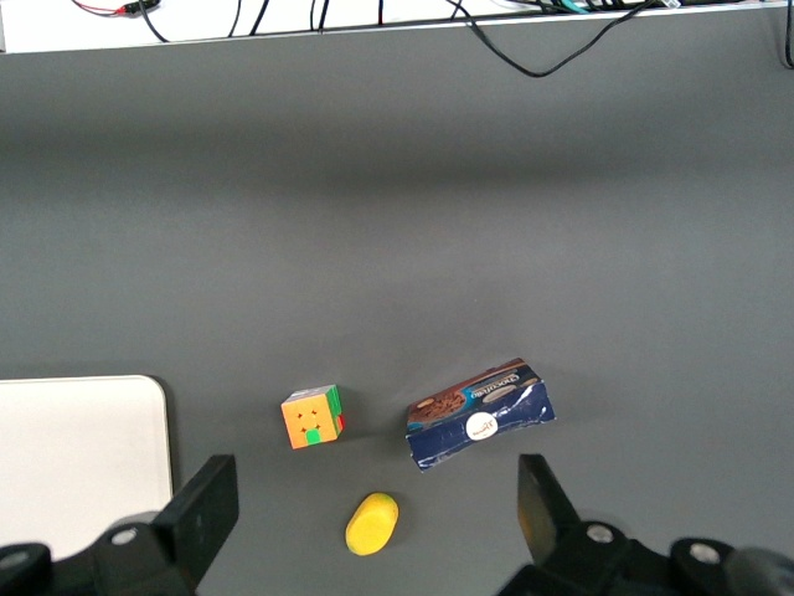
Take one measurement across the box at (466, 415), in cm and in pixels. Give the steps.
Physical span: about 15.4 cm
Opposite edges: (407, 439), (544, 385)
Apparent span = sqrt((544 - 407)^2 + (439 - 385)^2) = 147 px
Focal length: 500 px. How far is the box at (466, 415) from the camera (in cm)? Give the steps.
Distance from the camera = focal length * physical span / apparent span = 500 * 15.4 / 147 = 52.4 cm
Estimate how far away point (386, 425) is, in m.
0.63
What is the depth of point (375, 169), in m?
0.62
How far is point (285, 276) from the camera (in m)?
0.62
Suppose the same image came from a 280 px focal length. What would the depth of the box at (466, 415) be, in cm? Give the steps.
Distance from the camera = focal length * physical span / apparent span = 280 * 15.4 / 147 = 29.3 cm
